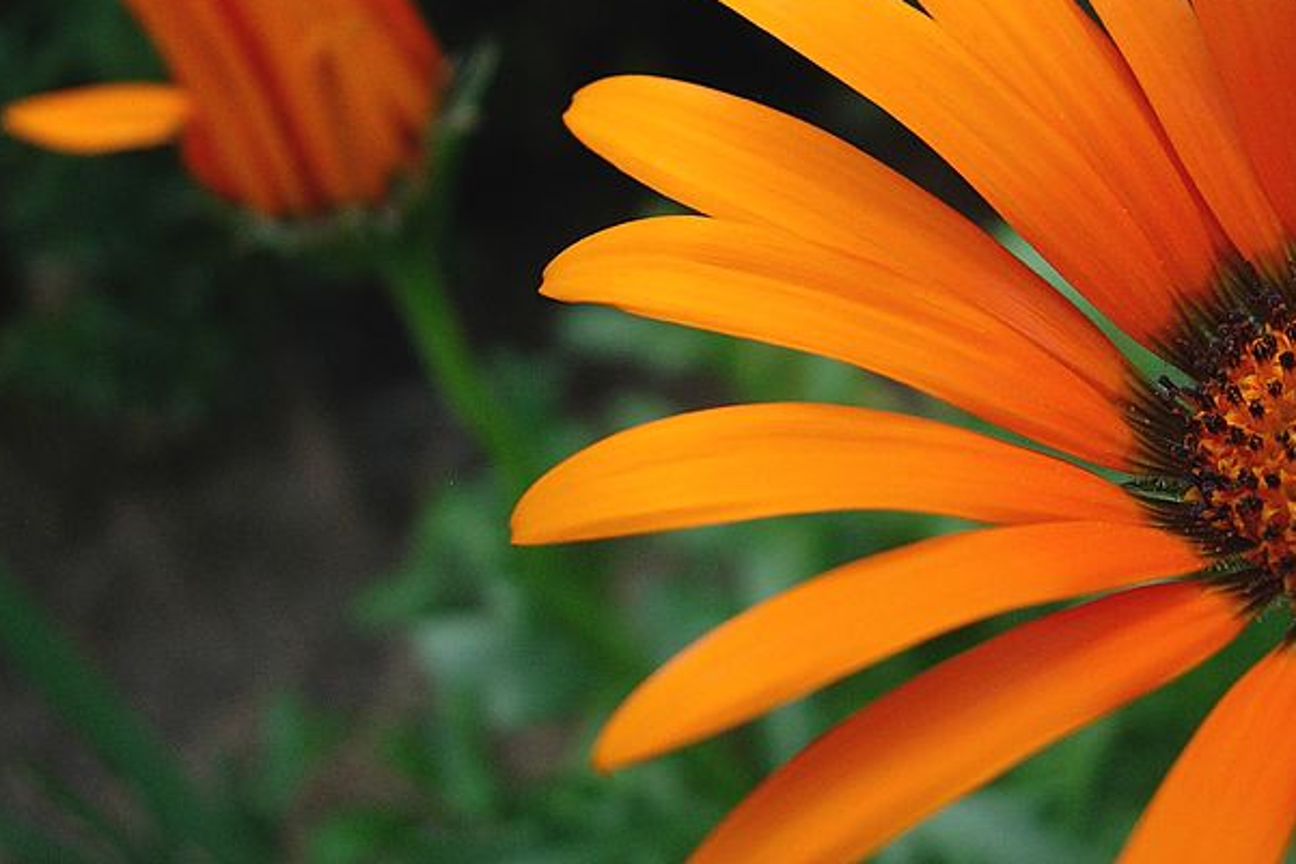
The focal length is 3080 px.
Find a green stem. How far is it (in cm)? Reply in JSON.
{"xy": [490, 432], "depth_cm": 20.8}
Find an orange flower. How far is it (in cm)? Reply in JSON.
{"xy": [259, 31], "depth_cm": 19.5}
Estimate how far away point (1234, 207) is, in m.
0.153
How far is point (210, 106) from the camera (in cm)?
19.7
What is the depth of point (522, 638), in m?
0.242
